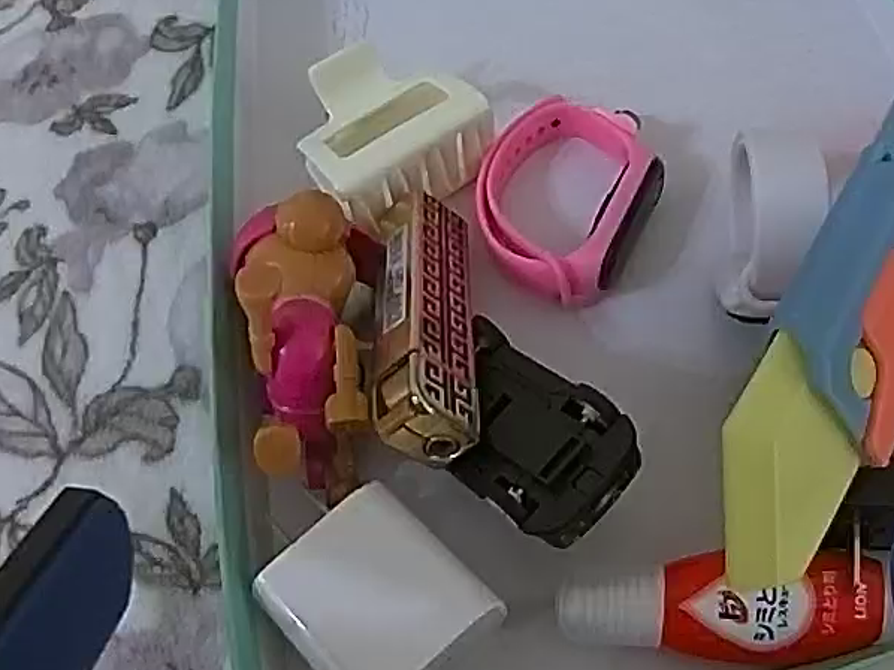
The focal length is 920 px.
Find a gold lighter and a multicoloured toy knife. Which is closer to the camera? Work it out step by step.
Gold lighter: pixel (429, 356), depth ≈ 20.9 cm
Multicoloured toy knife: pixel (848, 326), depth ≈ 17.6 cm
Comparison: 17.6 < 20.9
Closer: multicoloured toy knife
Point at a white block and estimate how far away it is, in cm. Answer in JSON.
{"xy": [377, 603], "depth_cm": 18.9}
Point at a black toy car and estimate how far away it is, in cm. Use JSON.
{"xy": [549, 446], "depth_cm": 19.8}
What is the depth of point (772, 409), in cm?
17.0
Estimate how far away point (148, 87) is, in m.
0.326
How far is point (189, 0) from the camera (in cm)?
35.1
